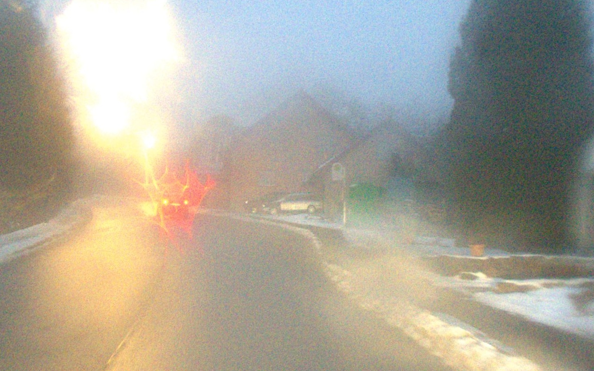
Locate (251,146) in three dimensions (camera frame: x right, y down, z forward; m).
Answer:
(-3.59, -2.92, 59.49)

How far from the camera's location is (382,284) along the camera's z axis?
12560 millimetres

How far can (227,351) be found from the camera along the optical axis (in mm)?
7694

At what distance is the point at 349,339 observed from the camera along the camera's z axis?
8.46 metres

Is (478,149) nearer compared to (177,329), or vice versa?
(177,329)

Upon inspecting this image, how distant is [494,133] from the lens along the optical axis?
861 inches

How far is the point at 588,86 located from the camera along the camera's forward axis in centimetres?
2097

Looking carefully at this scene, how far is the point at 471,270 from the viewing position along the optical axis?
13.9 metres

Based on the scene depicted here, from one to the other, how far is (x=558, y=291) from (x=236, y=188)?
1902 inches

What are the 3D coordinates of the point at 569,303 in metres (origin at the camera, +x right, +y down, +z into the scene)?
(3.79, 1.56, 10.56)

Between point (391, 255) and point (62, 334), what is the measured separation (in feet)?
39.6

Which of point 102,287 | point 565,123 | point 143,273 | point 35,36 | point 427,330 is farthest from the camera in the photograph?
point 35,36

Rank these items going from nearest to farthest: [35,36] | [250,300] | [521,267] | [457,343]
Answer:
[457,343] < [250,300] < [521,267] < [35,36]

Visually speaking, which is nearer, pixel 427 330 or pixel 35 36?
pixel 427 330

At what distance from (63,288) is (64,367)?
5.78m

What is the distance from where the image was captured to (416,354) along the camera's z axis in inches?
301

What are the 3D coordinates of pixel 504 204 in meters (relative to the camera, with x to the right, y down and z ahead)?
(6.06, 0.54, 22.21)

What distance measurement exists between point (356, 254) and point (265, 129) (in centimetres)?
4069

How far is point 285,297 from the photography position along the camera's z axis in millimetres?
12046

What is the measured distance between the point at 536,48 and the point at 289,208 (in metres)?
33.4

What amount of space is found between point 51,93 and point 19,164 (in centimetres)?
367

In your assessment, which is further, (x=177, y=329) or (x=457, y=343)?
(x=177, y=329)

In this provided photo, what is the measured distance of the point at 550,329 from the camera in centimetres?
895
